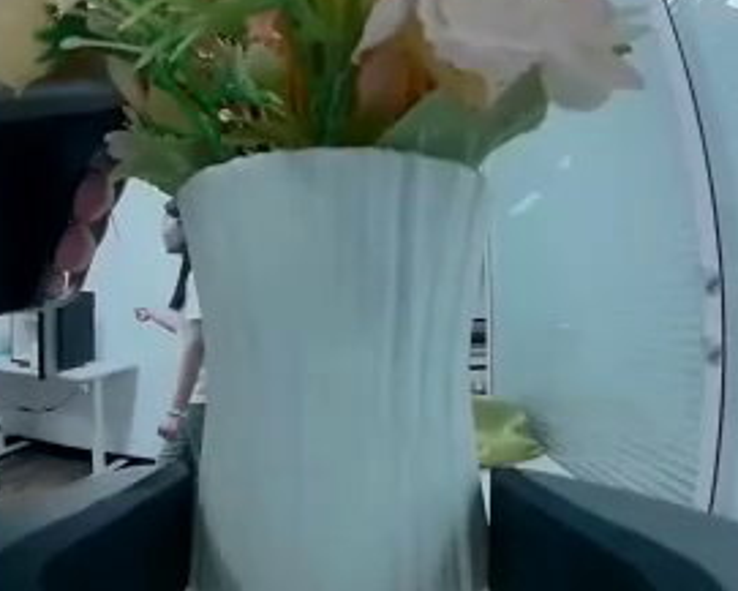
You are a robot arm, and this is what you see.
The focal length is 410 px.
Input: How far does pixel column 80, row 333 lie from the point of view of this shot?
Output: 2435 mm.
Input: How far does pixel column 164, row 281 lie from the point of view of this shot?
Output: 2635 mm.
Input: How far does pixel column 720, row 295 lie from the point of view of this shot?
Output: 486 mm.
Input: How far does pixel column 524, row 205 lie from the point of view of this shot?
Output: 1214 mm.
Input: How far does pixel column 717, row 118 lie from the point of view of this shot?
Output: 470 mm.
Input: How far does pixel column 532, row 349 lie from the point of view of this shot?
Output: 1178 mm.
